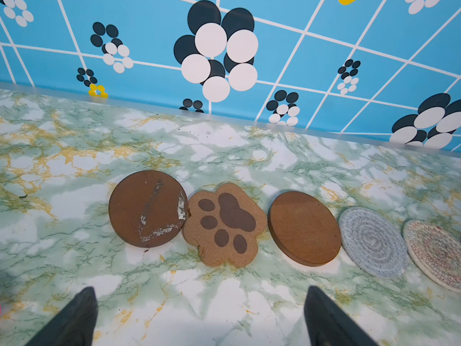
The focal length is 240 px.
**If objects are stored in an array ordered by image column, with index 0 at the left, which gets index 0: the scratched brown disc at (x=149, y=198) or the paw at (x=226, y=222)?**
the scratched brown disc

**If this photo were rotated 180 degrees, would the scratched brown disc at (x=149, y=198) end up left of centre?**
no

